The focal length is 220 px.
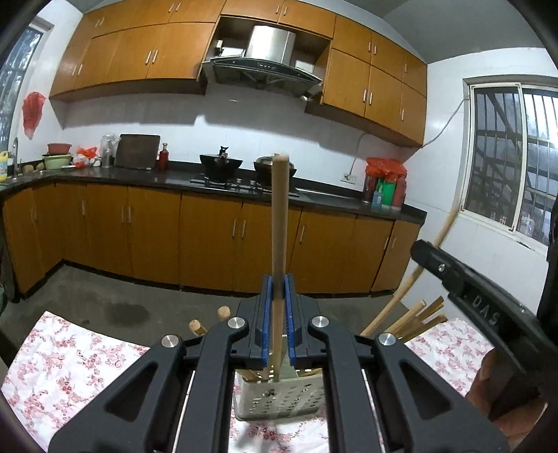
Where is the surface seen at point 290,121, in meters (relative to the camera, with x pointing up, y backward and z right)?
(0.921, -1.734, 0.106)

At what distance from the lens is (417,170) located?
68.67 inches

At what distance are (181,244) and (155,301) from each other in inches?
18.00

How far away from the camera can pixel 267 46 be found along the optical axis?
1212 mm

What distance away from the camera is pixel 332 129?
1823 millimetres

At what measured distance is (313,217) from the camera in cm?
141.3

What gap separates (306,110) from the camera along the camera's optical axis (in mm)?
1727

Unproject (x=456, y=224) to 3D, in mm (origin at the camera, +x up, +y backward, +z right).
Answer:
(13, -1274, 1416)

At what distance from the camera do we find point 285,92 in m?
1.605

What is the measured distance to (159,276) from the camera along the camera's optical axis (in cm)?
132.6

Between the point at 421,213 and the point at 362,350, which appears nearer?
the point at 362,350

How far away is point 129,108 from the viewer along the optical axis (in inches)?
54.36

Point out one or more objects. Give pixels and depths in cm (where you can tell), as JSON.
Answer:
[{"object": "upright stick", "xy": [280, 223]}, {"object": "caddy", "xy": [279, 401], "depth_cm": 20.3}]

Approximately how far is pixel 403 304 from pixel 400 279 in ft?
0.840

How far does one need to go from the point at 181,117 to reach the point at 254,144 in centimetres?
68.7

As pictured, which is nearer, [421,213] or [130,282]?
[130,282]

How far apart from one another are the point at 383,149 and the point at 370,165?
0.974 ft

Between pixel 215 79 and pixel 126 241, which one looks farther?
pixel 215 79
